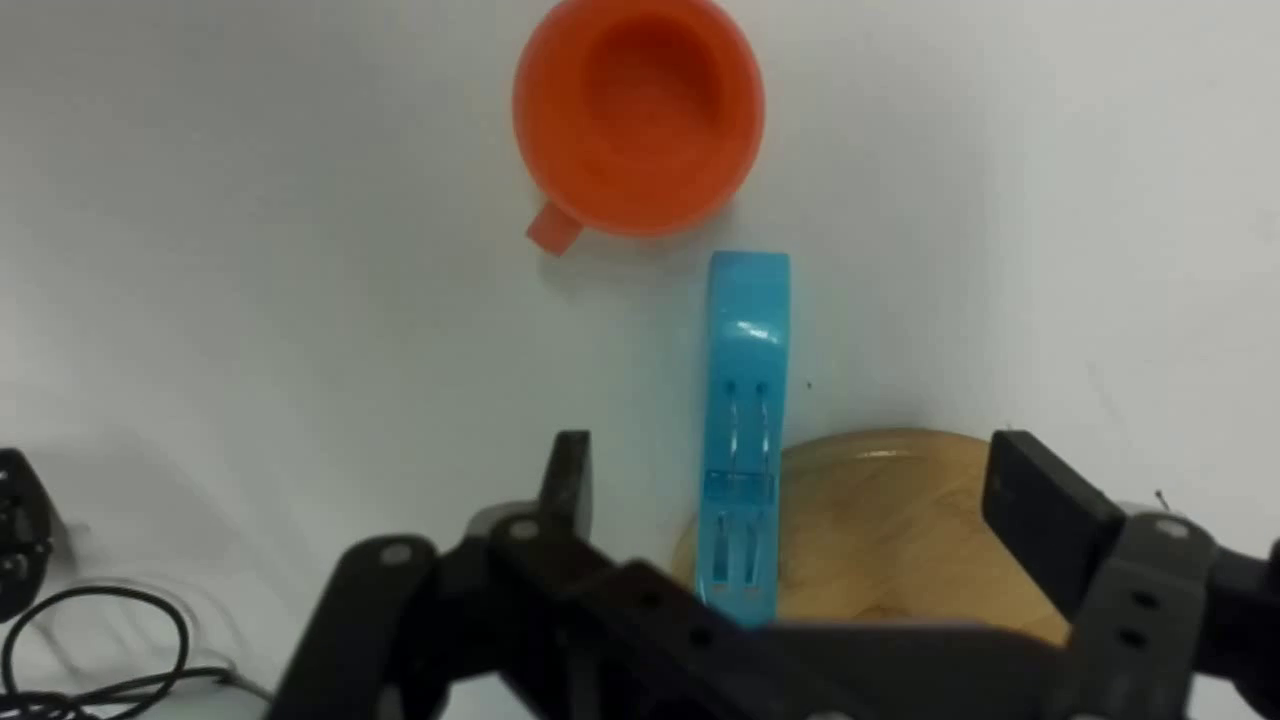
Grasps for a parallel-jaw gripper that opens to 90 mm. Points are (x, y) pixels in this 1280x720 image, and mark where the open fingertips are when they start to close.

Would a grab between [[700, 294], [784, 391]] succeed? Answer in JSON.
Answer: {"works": false, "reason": "finger_hits_object"}

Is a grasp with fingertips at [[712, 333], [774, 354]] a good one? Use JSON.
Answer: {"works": false, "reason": "too_narrow"}

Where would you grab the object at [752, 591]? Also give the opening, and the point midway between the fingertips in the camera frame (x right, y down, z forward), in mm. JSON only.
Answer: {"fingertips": [[667, 408], [813, 413]], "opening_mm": 44, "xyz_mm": [29, 15, 222]}

